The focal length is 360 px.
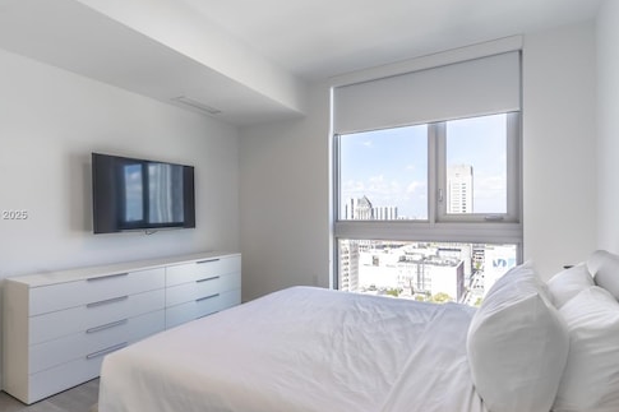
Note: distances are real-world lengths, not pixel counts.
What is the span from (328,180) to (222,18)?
6.22ft

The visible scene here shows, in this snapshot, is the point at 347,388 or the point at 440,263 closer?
the point at 347,388

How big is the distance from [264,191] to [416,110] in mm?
1865

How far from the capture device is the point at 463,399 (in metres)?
1.14

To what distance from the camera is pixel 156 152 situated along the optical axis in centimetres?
340

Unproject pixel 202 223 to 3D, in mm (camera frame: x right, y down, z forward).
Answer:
(-1235, 206, 3962)

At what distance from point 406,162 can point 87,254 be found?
308cm

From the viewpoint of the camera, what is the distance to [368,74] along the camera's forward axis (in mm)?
3736

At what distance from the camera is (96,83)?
2865 millimetres

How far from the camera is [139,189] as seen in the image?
3.08 metres

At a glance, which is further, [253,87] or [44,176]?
[253,87]

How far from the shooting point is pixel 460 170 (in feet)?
11.5

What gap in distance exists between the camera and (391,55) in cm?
346

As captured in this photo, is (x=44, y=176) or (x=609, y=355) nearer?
(x=609, y=355)

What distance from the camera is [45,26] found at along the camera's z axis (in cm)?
199

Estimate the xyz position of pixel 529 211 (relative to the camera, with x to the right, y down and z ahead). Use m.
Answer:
(1.77, 0.05, 3.14)

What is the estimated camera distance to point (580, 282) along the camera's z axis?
1644mm

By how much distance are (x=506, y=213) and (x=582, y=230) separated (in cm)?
53

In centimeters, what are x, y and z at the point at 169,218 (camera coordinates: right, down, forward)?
(-139, 13, 339)

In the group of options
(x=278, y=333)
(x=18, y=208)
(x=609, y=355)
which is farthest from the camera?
(x=18, y=208)

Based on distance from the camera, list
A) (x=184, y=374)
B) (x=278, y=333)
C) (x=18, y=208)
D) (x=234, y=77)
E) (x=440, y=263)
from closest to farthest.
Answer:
(x=184, y=374) < (x=278, y=333) < (x=18, y=208) < (x=234, y=77) < (x=440, y=263)

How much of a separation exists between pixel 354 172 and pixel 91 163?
8.47 feet

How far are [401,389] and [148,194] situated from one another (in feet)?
9.03
